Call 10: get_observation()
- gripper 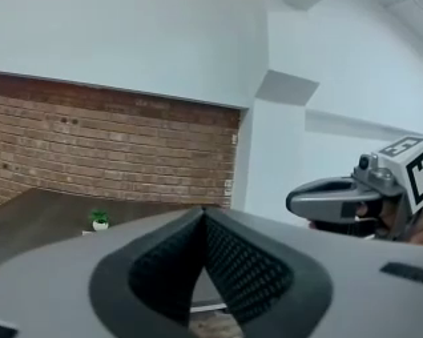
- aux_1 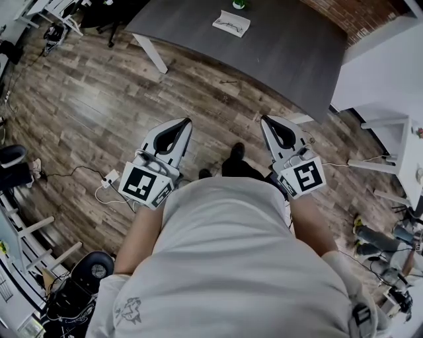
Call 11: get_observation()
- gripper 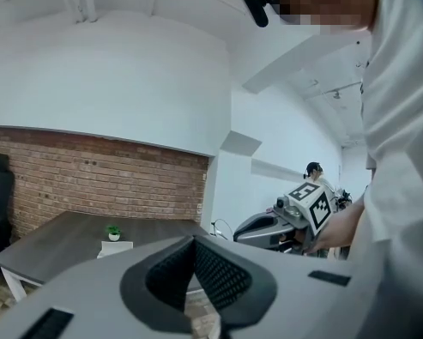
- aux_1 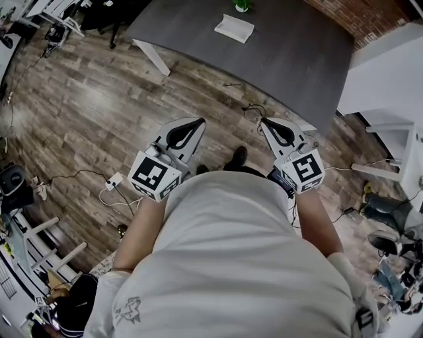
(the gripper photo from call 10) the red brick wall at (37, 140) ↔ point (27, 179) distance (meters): 0.262
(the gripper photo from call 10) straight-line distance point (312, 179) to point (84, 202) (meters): 1.647
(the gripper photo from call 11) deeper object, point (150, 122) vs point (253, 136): point (253, 136)
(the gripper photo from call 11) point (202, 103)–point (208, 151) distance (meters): 0.483
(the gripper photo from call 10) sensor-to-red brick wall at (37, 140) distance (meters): 0.999
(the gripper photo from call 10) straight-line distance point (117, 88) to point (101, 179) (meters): 0.562
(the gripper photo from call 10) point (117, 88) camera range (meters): 0.994
